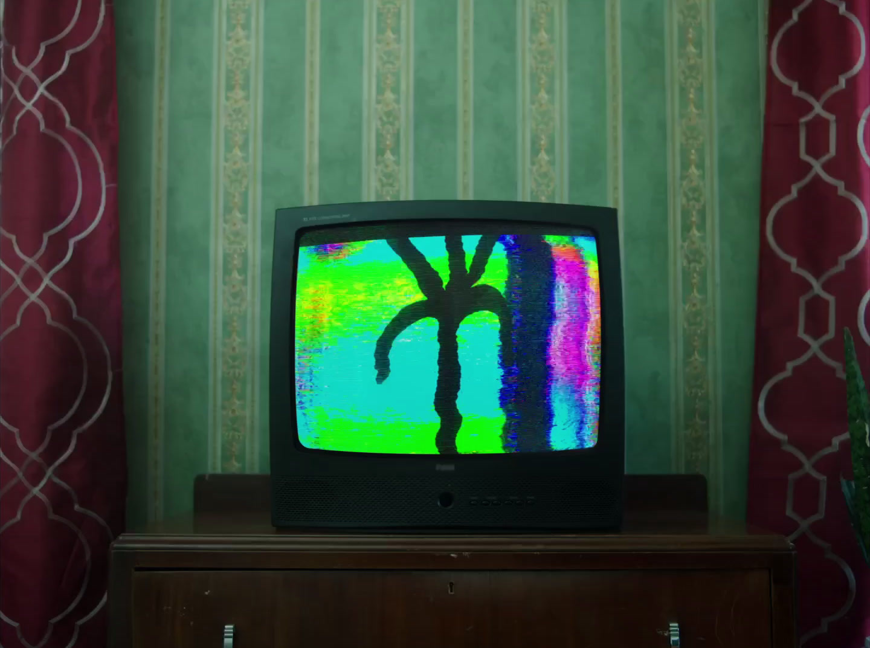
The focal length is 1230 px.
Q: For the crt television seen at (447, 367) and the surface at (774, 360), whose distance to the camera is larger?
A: the surface at (774, 360)
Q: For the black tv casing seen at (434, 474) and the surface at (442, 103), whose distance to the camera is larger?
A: the surface at (442, 103)
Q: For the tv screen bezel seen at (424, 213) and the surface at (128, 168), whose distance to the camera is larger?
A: the surface at (128, 168)
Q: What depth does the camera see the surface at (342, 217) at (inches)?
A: 70.5in
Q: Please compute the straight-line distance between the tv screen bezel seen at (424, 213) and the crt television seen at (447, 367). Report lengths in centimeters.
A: 22.6cm
